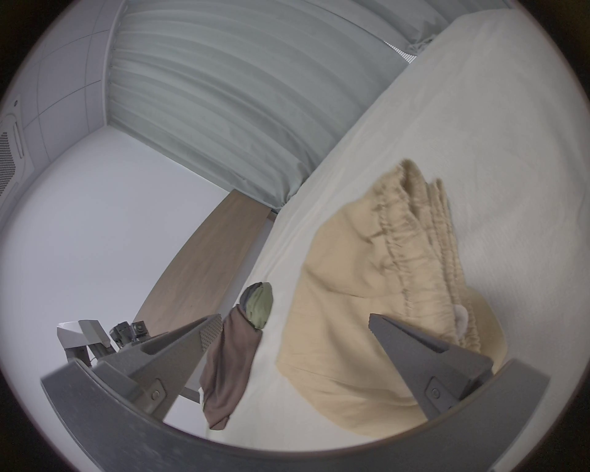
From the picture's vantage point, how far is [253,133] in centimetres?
98.1

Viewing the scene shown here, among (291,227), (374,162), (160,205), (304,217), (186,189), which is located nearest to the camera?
(374,162)

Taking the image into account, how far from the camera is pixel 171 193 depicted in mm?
1084

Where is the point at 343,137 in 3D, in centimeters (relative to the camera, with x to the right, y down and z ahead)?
(29.6, -59.5, 84.7)

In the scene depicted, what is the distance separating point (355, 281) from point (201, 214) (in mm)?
1281

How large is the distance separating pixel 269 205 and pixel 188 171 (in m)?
0.849

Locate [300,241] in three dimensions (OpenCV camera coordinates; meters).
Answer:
(0.018, 0.016, 0.474)

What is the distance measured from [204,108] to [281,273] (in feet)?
4.213

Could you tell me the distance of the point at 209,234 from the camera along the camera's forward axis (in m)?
1.044

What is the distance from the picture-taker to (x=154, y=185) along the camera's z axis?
3.389ft

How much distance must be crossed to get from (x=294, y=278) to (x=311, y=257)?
0.427ft

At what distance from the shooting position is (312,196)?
66.0 centimetres

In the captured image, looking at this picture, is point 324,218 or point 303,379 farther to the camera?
point 324,218

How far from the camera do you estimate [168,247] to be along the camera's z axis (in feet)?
2.914

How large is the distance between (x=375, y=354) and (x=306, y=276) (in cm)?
14.8

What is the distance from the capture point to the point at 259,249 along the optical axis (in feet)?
3.839

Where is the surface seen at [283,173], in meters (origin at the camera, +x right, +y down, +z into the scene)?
(-0.081, -0.481, 1.164)

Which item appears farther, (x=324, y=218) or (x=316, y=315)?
(x=324, y=218)

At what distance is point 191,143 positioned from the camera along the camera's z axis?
1090mm

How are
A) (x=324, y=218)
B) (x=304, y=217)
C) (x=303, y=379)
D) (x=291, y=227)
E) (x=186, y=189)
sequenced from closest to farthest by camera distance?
(x=303, y=379), (x=324, y=218), (x=304, y=217), (x=291, y=227), (x=186, y=189)

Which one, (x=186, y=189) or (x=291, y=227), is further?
(x=186, y=189)

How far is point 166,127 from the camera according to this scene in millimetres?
987

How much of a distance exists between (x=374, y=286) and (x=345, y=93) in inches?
40.65
